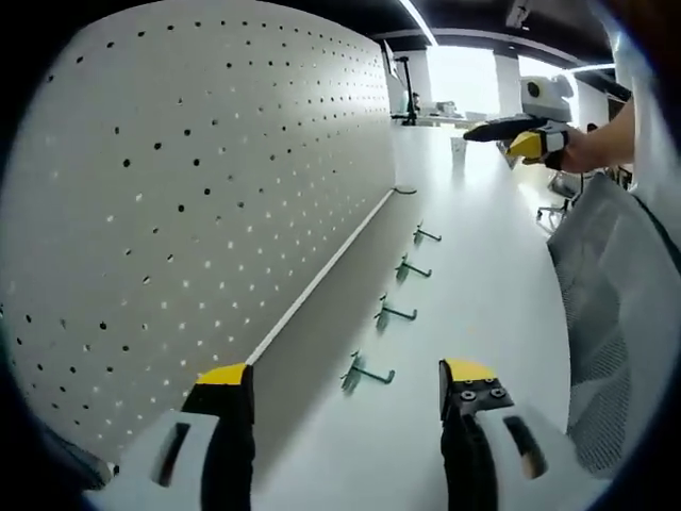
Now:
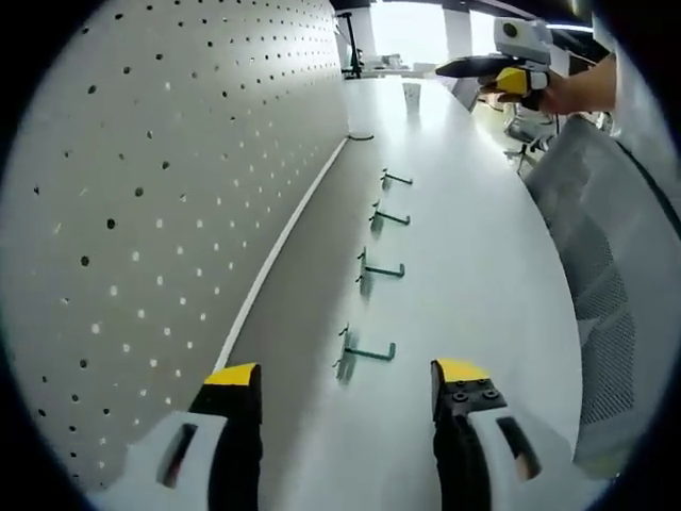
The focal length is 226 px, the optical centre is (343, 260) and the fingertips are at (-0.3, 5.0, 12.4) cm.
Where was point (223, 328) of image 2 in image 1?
[247, 347]
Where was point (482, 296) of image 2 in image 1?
[481, 345]
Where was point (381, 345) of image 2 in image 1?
[383, 370]
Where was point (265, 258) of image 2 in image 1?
[297, 296]
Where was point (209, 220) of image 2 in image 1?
[240, 245]
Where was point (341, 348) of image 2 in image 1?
[350, 366]
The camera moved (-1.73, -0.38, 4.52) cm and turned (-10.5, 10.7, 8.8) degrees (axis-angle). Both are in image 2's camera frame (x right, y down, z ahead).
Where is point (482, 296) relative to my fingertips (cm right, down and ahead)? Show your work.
Match in image 1: (481, 345)
Lens distortion: too large to triangulate
Estimated depth ≈ 18.1 cm
Right of the camera ≈ 13.0 cm
Down from the camera ≈ 3.4 cm
From the fingertips = (right, down, depth) - fingertips = (13.0, 3.4, 18.1) - (-0.3, 5.0, 12.4) = (13.3, -1.6, 5.7) cm
Would closing now pinch that exact spot? no
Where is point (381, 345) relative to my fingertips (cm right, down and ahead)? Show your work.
Match in image 1: (383, 370)
Lens distortion: too large to triangulate
Estimated depth ≈ 17.0 cm
Right of the camera ≈ 3.0 cm
Down from the camera ≈ 6.8 cm
From the fingertips = (right, down, depth) - fingertips = (3.0, 6.8, 17.0) - (-0.3, 5.0, 12.4) = (3.3, 1.8, 4.6) cm
Would closing now pinch that exact spot? no
